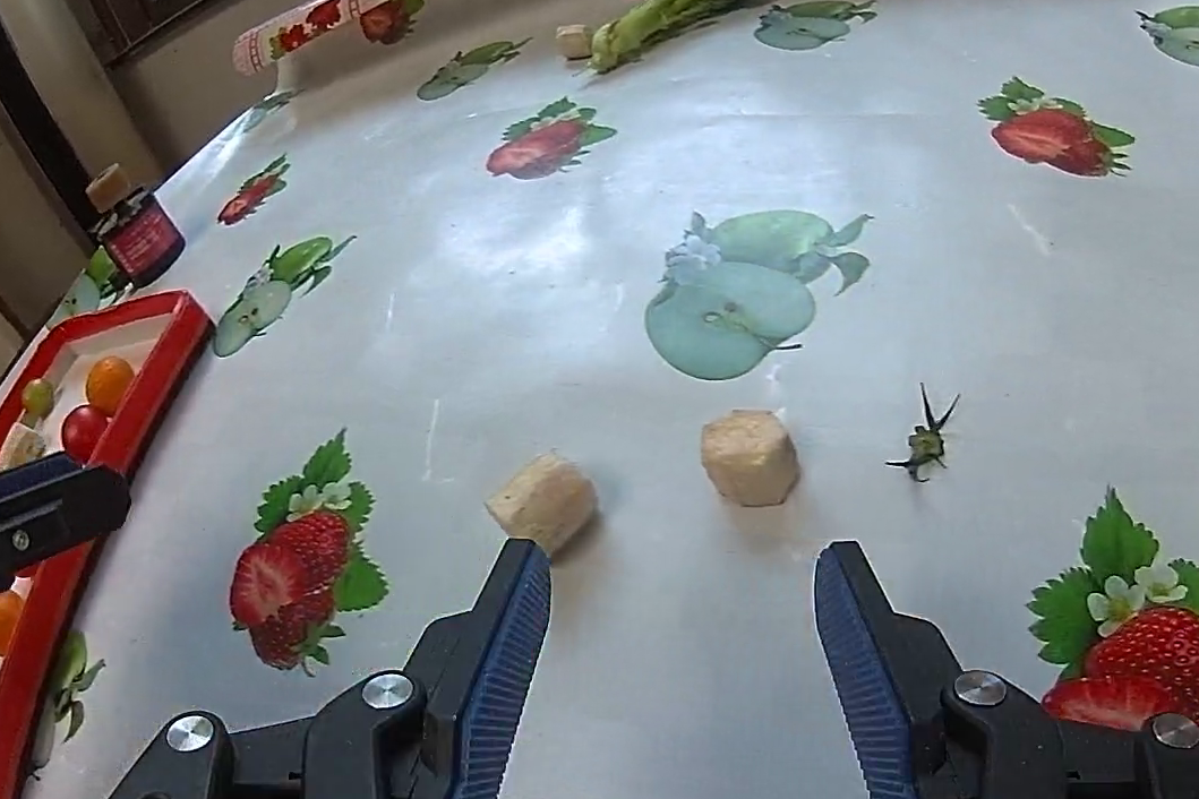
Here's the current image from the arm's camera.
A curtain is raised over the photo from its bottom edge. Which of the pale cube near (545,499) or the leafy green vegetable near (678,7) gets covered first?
The pale cube.
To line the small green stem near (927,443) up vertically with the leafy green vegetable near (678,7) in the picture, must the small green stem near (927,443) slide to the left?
Yes.
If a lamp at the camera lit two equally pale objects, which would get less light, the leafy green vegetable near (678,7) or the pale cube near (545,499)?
The leafy green vegetable.
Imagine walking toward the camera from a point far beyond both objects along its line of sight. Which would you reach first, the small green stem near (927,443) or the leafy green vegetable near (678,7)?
The leafy green vegetable.
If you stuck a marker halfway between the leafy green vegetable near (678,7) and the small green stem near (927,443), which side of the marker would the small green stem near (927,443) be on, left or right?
Right.
